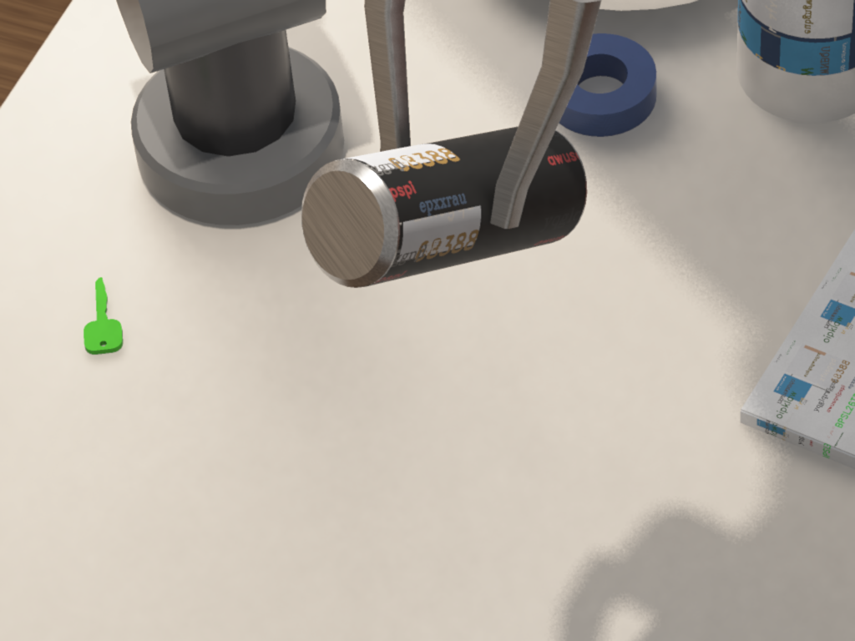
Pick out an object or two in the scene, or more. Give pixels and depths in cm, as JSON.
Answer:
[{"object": "key", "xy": [102, 326], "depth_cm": 173.3}]

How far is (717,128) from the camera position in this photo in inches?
71.01

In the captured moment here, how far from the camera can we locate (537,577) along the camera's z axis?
1613mm

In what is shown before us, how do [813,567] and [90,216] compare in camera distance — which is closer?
[813,567]

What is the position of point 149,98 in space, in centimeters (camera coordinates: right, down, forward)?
(-16.2, -12.9, 179.9)

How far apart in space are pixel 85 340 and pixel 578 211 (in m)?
0.468

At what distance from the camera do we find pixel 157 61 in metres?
1.674

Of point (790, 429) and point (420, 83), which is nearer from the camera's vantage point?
point (790, 429)

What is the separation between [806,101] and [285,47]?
0.995 ft

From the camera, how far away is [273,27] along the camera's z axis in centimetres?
169.0

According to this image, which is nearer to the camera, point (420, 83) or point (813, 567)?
point (813, 567)

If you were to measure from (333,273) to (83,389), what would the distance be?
47.2cm

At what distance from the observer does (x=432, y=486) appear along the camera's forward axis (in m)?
1.654

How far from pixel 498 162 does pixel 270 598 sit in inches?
15.52

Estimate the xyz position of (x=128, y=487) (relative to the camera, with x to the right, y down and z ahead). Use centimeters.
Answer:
(-16.1, 9.0, 166.6)

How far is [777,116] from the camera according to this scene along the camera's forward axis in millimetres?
1807

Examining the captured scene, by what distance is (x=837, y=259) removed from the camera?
1722 millimetres

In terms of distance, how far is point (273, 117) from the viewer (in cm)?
175.7
